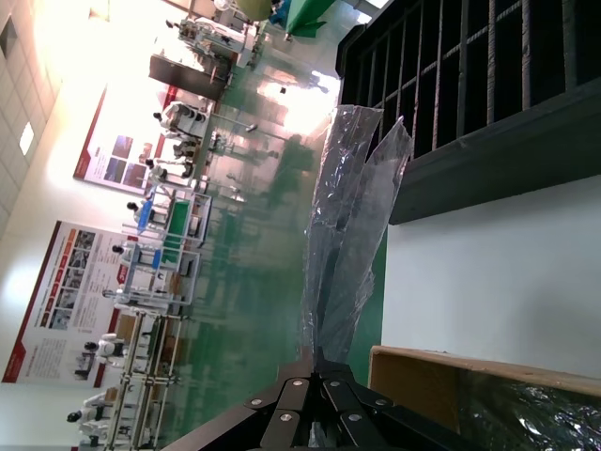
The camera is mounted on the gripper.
Q1. Which would the camera see as farther away: the spot at (84, 120) or the spot at (439, 52)? Use a full sentence.
A1. Between the spot at (84, 120) and the spot at (439, 52), the greater distance from the camera belongs to the spot at (84, 120).

Q2. Say the depth of the spot at (32, 28). Round it. Use a full sentence.
A2. Along the camera's viewing axis, the spot at (32, 28) is 206 inches out.

Q3. Which is nearer in depth, the spot at (459, 222) or the spot at (465, 390)? Use a full sentence.
A3. Between the spot at (459, 222) and the spot at (465, 390), the one that comes first in depth is the spot at (465, 390).

Q4. How far from the camera would you say the spot at (549, 364) is? Round it. Use a full sentence.
A4. The estimated depth of the spot at (549, 364) from the camera is 15 inches.

Q5. In this image, is the spot at (543, 137) over 8 inches away from the camera? Reply YES or NO.
A5. YES

Q6. Estimate the distance that separates the spot at (32, 28) and the spot at (439, 52). Round it. Use a full sentence.
A6. As the crow flies, the spot at (32, 28) to the spot at (439, 52) is 265 inches.

